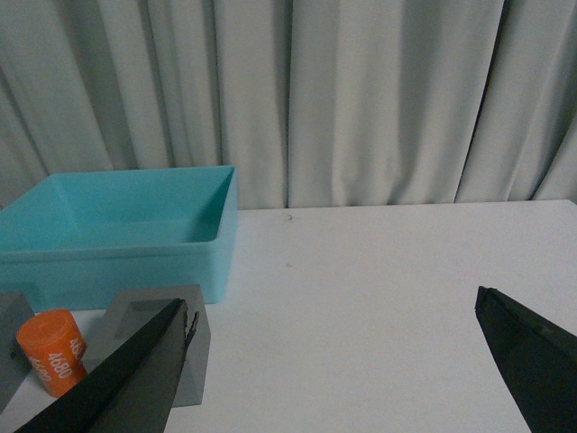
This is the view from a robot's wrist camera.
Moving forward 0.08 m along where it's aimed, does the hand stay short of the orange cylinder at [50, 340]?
yes
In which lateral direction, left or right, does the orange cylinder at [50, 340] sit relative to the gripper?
left
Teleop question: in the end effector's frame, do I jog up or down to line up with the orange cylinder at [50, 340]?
down
